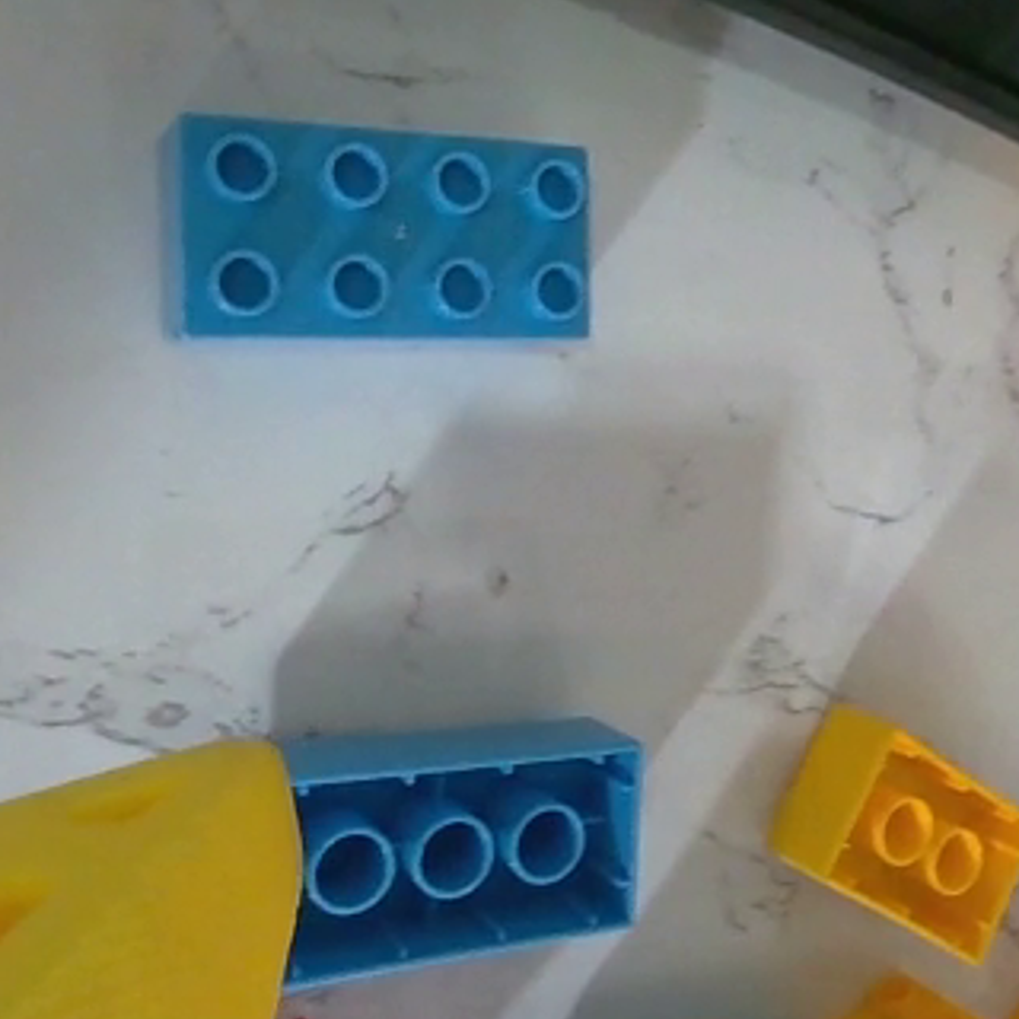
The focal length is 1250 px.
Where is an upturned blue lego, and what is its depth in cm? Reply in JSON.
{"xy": [460, 855], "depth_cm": 19.7}
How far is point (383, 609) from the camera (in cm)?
20.9
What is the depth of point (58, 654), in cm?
18.4
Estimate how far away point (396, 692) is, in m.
0.210
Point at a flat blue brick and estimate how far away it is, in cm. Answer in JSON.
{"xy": [383, 230], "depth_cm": 18.7}
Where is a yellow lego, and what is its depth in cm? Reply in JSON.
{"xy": [909, 835], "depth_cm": 24.4}
